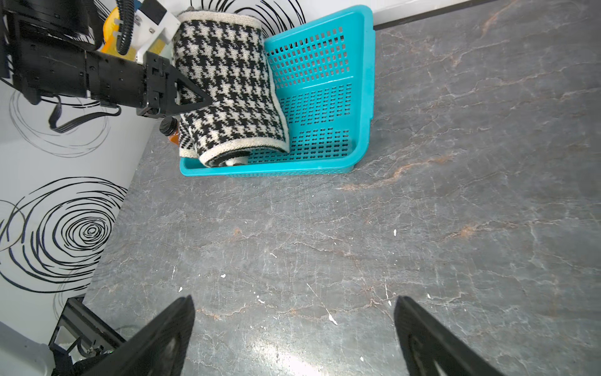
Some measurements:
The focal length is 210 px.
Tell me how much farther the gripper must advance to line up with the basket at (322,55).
approximately 40.5 cm
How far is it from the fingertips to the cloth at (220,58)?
approximately 39.5 cm
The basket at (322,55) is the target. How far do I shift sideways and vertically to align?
right 4.9 cm, up 11.9 cm
